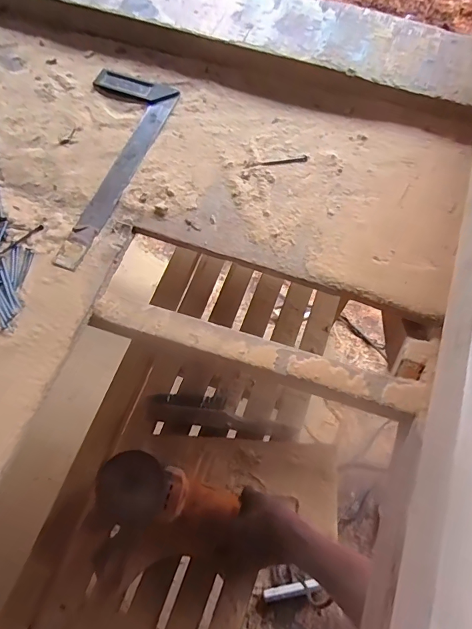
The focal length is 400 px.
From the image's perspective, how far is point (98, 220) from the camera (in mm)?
407

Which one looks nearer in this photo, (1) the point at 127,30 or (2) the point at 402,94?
(2) the point at 402,94

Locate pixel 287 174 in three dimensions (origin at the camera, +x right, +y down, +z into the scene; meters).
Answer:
(0.055, -0.151, 0.425)

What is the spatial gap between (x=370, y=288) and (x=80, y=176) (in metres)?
0.326

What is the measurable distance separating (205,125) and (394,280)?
0.898 ft

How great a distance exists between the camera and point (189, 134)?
0.450m

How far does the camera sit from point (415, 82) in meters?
0.440

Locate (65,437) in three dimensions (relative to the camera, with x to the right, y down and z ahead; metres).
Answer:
(-0.282, 0.203, 0.655)

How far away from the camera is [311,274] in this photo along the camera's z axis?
384 mm

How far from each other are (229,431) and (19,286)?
383 millimetres

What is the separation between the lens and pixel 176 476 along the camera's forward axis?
0.560 metres

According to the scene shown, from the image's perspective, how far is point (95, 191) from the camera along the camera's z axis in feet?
1.386

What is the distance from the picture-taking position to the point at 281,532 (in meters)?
0.484

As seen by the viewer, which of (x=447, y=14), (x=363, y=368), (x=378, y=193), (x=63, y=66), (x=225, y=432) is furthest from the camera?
(x=447, y=14)

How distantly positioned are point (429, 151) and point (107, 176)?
0.354 meters

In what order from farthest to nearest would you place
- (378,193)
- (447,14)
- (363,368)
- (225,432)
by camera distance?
(447,14) → (225,432) → (378,193) → (363,368)

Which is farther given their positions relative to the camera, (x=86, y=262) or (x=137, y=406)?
(x=137, y=406)

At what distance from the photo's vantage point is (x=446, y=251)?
1.279 ft

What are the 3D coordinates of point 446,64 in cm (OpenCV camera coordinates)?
(24.1, -28.6, 45.3)

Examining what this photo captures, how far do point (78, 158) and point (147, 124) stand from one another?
87 mm

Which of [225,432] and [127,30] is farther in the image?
[225,432]

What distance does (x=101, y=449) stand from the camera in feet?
1.979

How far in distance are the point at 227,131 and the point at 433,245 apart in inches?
10.03
